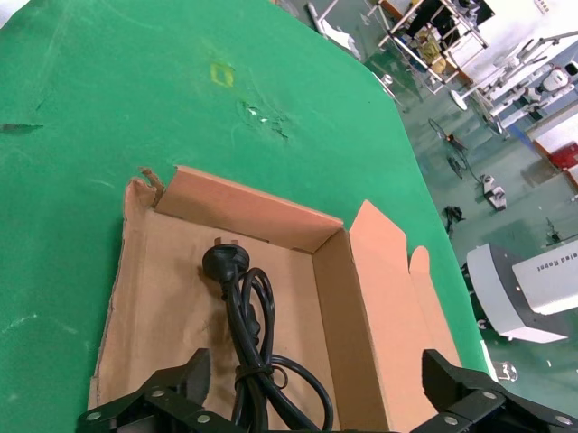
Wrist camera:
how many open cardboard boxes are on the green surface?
There is one open cardboard box on the green surface.
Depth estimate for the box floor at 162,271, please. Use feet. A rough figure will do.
Maybe 1ft.
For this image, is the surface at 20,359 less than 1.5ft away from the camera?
yep
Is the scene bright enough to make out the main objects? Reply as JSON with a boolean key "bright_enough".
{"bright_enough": true}
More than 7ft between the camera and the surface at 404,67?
yep
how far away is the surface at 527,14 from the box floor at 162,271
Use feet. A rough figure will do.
Just about 19ft.
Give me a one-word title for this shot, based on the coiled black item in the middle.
Cable
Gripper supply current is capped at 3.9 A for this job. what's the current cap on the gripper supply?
3.9 A
